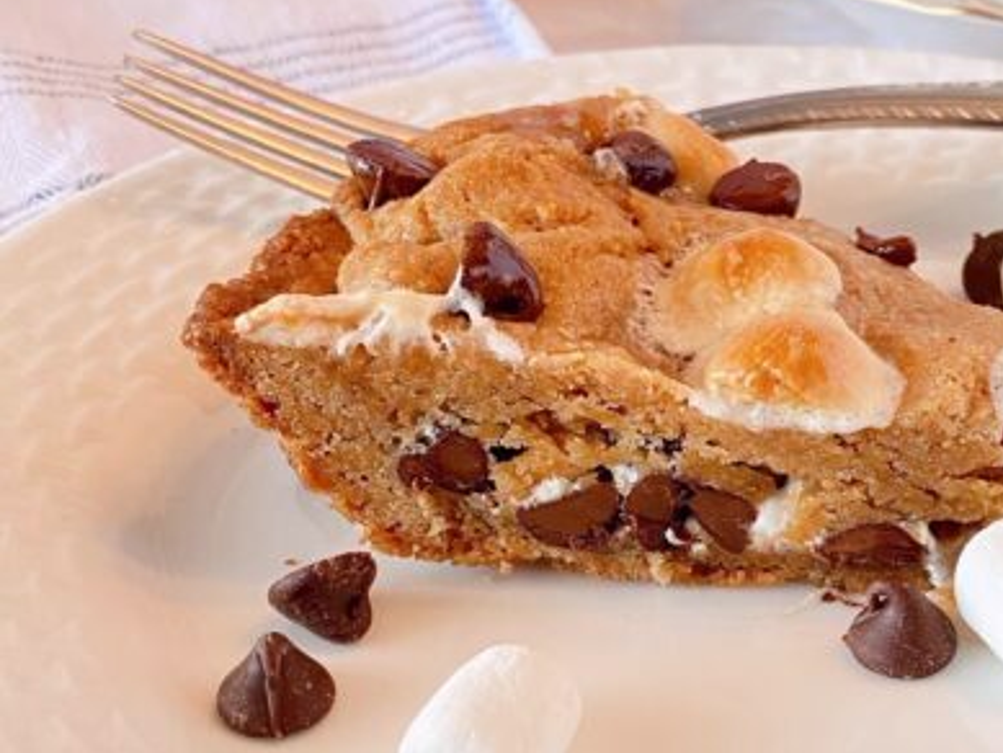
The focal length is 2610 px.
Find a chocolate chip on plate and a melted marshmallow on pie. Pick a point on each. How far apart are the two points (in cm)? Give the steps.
Chocolate chip on plate: pixel (274, 689), depth: about 21.1 cm
Melted marshmallow on pie: pixel (798, 377), depth: about 22.3 cm
Offset across the image: about 4.9 cm
Depth offset = 22.3 - 21.1 = 1.2 cm
Distance = sqrt(offset across the image^2 + depth offset^2) = sqrt(4.9^2 + 1.2^2) = 5.0 cm
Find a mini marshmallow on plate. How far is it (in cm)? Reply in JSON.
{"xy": [491, 738], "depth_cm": 20.3}
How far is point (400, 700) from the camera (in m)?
0.216
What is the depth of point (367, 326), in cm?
22.8
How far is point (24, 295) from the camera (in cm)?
25.0
